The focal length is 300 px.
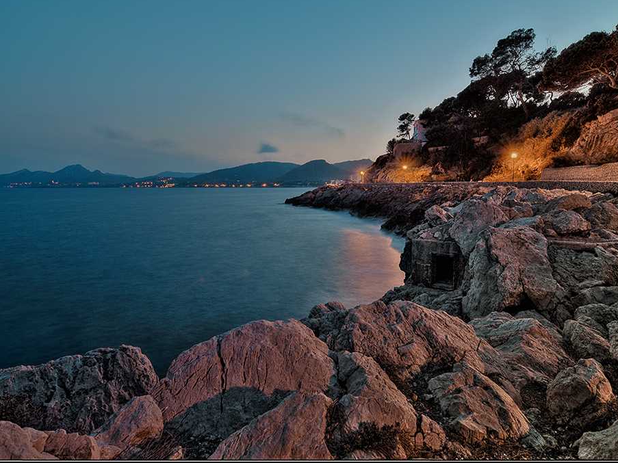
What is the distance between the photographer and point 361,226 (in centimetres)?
3000

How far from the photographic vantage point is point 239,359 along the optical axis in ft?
10.3

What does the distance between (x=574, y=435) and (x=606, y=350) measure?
5.00 feet

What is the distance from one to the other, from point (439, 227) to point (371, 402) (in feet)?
26.5

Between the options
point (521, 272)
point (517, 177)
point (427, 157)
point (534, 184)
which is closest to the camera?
point (521, 272)

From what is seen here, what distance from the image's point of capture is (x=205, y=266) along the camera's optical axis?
1581 cm

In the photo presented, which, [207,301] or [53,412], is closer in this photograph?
[53,412]

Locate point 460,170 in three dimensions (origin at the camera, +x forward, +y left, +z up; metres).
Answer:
(36.46, -18.20, 7.40)

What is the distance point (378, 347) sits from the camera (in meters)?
3.60

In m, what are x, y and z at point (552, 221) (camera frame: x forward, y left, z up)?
(6.89, -5.46, 0.24)

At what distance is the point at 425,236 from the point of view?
935cm

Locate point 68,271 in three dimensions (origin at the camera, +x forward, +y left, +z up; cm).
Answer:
(1396, 1156, -189)

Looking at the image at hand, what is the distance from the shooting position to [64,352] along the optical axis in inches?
286

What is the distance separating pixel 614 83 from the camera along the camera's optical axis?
19.7 metres

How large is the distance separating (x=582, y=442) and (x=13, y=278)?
57.3 feet

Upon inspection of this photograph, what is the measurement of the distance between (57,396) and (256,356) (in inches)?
110

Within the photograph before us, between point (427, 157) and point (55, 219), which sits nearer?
point (55, 219)

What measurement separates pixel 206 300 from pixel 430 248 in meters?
7.78

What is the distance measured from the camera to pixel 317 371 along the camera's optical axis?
10.0 feet

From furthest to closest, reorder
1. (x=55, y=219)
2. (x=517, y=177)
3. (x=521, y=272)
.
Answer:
(x=55, y=219)
(x=517, y=177)
(x=521, y=272)

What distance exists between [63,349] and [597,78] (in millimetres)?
32233

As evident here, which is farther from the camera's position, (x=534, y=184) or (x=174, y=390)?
(x=534, y=184)

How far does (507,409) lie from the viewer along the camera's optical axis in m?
2.58
